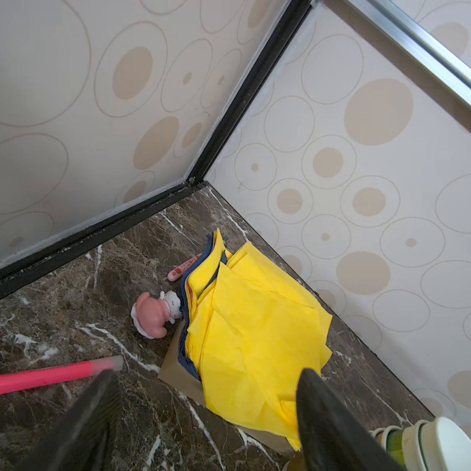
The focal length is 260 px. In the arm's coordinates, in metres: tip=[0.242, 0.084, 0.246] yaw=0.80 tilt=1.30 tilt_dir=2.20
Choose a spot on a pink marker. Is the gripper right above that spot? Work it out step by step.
Pink marker: pixel (44, 377)
Where the gripper would land: (69, 465)
Error right in the image ≈ -0.046 m
Error up in the image ≈ 0.060 m
Image right, in the arm's axes = (cos(yaw), sin(yaw)) = (cos(0.80), sin(0.80)) = (0.697, 0.717)
Image up, in the arm's axes = (-sin(yaw), cos(yaw)) = (-0.717, 0.697)
Move = error right * image right + error up * image up = -0.046 * (0.697, 0.717) + 0.060 * (-0.717, 0.697) = (-0.075, 0.009) m
Target = tip + move = (0.242, 0.084) + (-0.075, 0.009) = (0.167, 0.093) m
Distance to move = sqrt((-0.075)^2 + 0.009^2) = 0.076 m
Lined up (within 0.02 m)? 0.076 >= 0.02, so no
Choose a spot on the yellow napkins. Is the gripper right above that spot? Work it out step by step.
Yellow napkins: pixel (256, 338)
Where the gripper would land: (69, 465)
Error right in the image ≈ 0.198 m
Error up in the image ≈ 0.136 m
Image right, in the arm's axes = (cos(yaw), sin(yaw)) = (cos(0.80), sin(0.80)) = (0.697, 0.717)
Image up, in the arm's axes = (-sin(yaw), cos(yaw)) = (-0.717, 0.697)
Move = error right * image right + error up * image up = 0.198 * (0.697, 0.717) + 0.136 * (-0.717, 0.697) = (0.040, 0.237) m
Target = tip + move = (0.242, 0.084) + (0.040, 0.237) = (0.282, 0.321) m
Distance to move = sqrt(0.040^2 + 0.237^2) = 0.240 m
Lined up (within 0.02 m)? 0.240 >= 0.02, so no
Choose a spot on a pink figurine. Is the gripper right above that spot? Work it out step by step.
Pink figurine: pixel (154, 316)
Where the gripper would land: (69, 465)
Error right in the image ≈ 0.049 m
Error up in the image ≈ 0.139 m
Image right, in the arm's axes = (cos(yaw), sin(yaw)) = (cos(0.80), sin(0.80)) = (0.697, 0.717)
Image up, in the arm's axes = (-sin(yaw), cos(yaw)) = (-0.717, 0.697)
Move = error right * image right + error up * image up = 0.049 * (0.697, 0.717) + 0.139 * (-0.717, 0.697) = (-0.066, 0.132) m
Target = tip + move = (0.242, 0.084) + (-0.066, 0.132) = (0.176, 0.216) m
Distance to move = sqrt((-0.066)^2 + 0.132^2) = 0.148 m
Lined up (within 0.02 m)? 0.148 >= 0.02, so no
